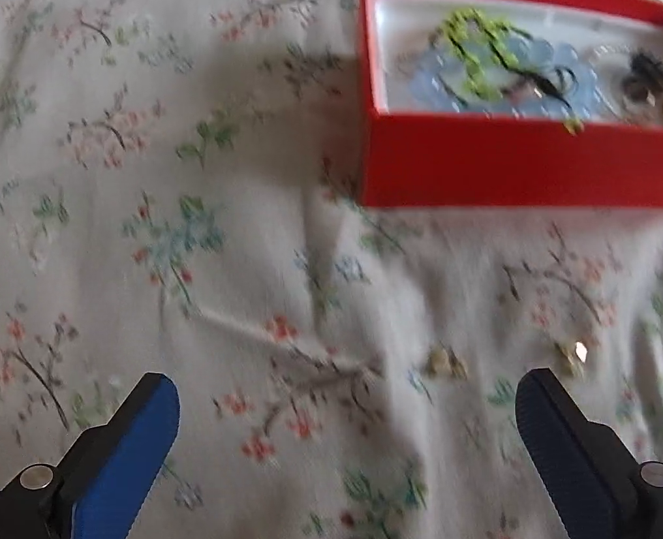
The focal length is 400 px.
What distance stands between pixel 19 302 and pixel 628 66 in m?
0.31

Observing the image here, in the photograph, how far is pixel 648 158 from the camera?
15.5cm

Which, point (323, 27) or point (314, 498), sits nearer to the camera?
point (314, 498)

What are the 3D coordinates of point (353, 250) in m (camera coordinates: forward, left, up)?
(0.182, -0.008, 0.007)

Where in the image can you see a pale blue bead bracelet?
(434,86)

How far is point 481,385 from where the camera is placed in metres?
0.17

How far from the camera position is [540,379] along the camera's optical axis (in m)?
0.10

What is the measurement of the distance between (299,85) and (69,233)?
12.9 cm

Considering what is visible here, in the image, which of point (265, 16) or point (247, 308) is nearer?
point (247, 308)

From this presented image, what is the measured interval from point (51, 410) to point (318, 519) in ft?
0.37

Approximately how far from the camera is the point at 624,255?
0.18 metres

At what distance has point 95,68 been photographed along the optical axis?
22.8 centimetres

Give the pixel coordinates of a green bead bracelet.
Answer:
(473, 50)

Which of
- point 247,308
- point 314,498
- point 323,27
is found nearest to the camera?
point 314,498

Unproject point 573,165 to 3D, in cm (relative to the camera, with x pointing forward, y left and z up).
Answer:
(16.1, -9.2, 3.8)

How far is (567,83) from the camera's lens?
0.17 meters

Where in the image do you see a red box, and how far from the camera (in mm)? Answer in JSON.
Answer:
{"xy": [545, 171], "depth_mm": 165}

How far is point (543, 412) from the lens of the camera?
0.10 m

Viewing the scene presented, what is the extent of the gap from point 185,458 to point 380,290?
0.311 ft

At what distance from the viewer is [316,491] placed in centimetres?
15.1
